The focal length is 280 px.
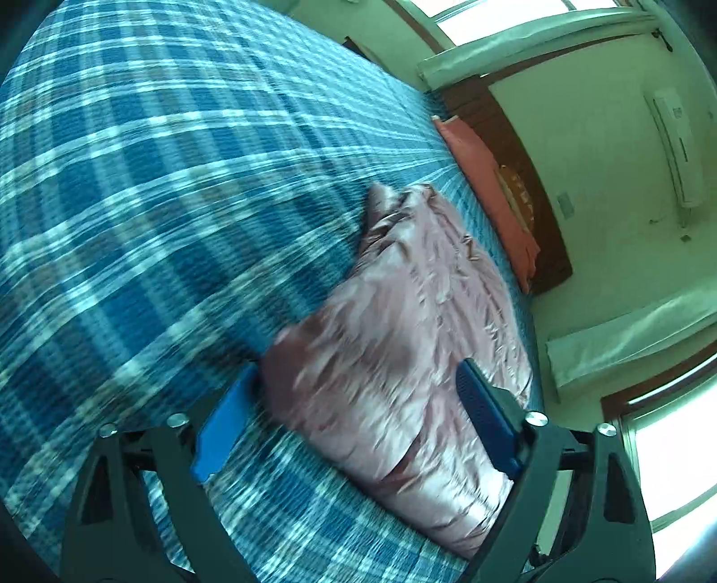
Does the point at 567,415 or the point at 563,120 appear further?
the point at 563,120

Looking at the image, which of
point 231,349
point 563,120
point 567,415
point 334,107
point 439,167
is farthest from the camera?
point 563,120

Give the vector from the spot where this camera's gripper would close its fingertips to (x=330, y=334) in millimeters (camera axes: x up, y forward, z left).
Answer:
(18, -21, 11)

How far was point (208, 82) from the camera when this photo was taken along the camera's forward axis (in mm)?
128

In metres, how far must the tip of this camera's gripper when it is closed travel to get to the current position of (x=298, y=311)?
0.04

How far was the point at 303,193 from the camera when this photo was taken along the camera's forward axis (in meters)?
0.17

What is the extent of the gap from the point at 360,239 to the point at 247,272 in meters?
0.11

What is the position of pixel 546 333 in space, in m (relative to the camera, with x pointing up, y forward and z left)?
(-0.245, 1.320, -1.078)

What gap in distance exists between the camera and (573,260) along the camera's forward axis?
1.50 m

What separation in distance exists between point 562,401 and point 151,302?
1.32 meters

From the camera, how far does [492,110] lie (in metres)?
1.25

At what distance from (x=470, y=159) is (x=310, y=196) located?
1203 millimetres

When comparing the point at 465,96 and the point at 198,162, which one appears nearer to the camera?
the point at 198,162

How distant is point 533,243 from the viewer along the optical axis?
1.36m

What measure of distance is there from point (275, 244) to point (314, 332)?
0.06m

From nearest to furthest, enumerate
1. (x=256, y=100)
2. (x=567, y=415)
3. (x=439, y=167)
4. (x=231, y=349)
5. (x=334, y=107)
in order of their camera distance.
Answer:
(x=231, y=349) → (x=256, y=100) → (x=334, y=107) → (x=439, y=167) → (x=567, y=415)

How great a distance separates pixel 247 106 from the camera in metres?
0.15

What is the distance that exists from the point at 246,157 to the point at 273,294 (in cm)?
8.6

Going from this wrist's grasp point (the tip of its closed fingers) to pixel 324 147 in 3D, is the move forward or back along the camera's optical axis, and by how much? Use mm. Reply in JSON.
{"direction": "forward", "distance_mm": 84}

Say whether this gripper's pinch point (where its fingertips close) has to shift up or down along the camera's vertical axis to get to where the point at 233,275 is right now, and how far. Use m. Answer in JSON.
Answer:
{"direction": "up", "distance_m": 0.042}

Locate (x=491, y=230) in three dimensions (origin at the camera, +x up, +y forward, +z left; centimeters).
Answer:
(24.3, 100.6, -53.0)

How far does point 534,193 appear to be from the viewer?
138.0cm

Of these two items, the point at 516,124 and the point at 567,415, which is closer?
the point at 567,415

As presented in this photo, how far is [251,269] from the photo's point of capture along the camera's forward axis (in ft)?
0.41

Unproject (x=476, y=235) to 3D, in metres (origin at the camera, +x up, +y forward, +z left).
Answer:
(0.145, 0.663, -0.302)

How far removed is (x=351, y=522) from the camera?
11.2 cm

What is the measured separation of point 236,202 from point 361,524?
7.47 inches
